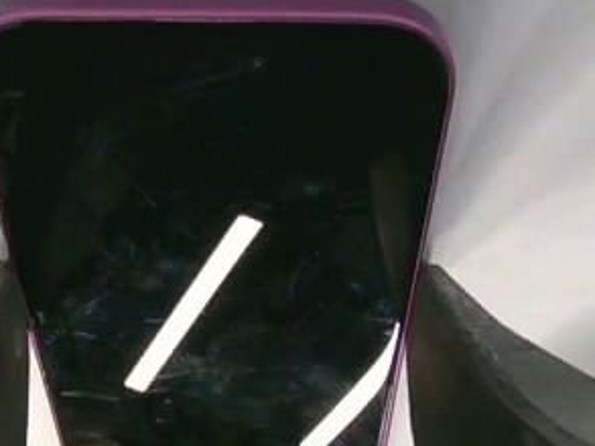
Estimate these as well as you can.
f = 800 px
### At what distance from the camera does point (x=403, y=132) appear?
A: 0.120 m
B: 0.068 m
A

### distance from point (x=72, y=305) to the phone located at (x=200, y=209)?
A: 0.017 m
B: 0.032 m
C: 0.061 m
B

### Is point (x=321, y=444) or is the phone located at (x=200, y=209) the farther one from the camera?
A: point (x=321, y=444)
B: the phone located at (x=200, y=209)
A

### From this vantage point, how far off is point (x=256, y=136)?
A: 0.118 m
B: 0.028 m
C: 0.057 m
A

